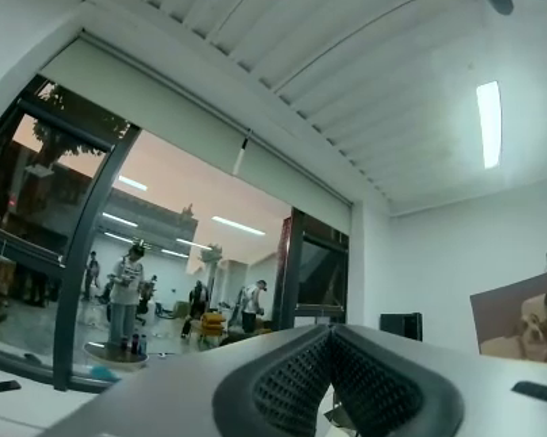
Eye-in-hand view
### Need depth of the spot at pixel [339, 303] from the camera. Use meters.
2.4

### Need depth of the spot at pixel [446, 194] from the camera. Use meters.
2.5

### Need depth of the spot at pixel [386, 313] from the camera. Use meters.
2.5

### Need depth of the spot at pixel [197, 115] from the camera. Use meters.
1.7

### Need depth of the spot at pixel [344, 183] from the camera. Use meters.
2.5

